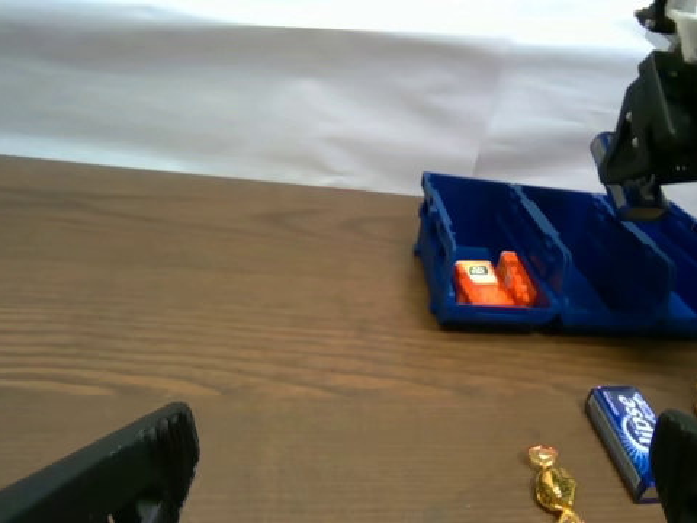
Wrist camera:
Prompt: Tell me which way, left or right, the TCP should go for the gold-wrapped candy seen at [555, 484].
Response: Right

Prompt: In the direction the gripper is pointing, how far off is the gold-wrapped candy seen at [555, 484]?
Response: 12.4 cm

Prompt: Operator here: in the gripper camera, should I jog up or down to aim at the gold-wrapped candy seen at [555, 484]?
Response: Down

